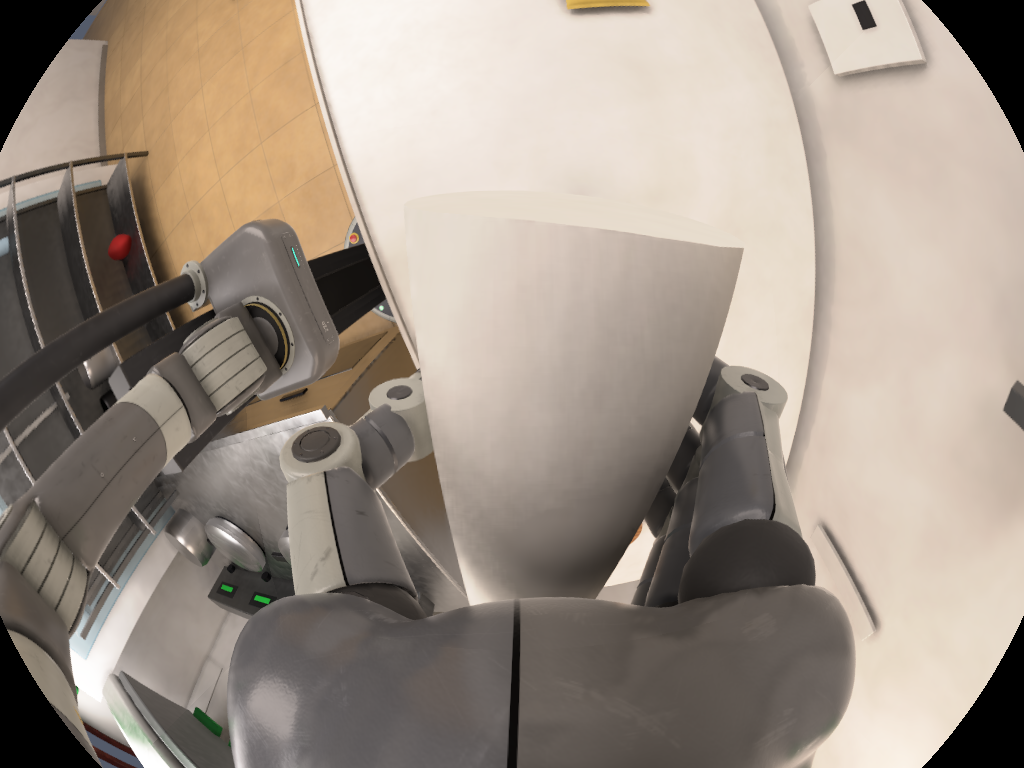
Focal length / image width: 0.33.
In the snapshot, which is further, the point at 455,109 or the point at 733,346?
the point at 733,346

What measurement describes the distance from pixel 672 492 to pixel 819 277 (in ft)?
3.28

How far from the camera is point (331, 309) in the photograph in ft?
2.65

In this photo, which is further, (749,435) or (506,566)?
(506,566)

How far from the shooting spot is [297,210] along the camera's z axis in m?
1.38

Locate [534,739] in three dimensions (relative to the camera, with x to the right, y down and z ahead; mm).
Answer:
(2, 26, 15)

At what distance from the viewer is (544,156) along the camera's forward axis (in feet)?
1.80

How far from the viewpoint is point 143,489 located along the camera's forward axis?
18.3 centimetres

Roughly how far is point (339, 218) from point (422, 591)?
6.285 feet

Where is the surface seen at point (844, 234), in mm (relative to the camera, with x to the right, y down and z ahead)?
(813, -366, 481)

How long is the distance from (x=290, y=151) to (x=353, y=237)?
0.79 meters

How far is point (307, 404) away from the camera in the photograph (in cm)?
107.6

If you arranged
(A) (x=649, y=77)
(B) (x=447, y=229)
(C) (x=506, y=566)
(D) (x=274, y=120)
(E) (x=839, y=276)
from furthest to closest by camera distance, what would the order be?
(D) (x=274, y=120) → (E) (x=839, y=276) → (A) (x=649, y=77) → (C) (x=506, y=566) → (B) (x=447, y=229)

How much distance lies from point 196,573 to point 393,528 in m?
2.51

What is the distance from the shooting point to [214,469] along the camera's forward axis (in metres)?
1.12

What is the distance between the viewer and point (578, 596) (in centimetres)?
8.6

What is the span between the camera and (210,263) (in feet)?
1.27

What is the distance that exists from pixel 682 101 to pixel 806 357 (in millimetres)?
752

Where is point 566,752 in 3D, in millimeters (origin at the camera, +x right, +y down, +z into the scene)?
(4, 27, 14)

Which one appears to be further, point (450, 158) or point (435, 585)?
point (435, 585)

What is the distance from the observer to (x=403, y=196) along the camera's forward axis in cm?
59.2

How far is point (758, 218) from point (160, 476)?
3059 millimetres

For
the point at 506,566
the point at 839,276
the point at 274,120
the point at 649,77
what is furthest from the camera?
the point at 274,120
